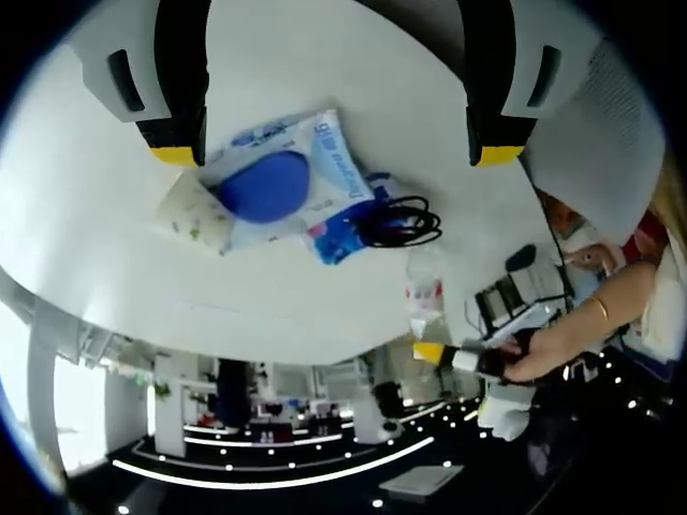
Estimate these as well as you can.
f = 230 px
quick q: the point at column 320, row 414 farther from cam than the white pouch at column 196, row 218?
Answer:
yep
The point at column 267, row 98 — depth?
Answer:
roughly 6.0 in
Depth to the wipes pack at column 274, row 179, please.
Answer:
roughly 8.3 in
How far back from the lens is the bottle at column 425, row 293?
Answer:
roughly 12.1 in
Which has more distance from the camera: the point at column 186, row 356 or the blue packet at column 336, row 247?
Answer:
the point at column 186, row 356
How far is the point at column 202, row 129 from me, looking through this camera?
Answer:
roughly 2.9 in
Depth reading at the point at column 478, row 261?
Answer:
roughly 16.8 in
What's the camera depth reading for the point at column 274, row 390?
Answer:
roughly 79.5 in
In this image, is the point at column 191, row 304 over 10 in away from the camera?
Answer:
yep
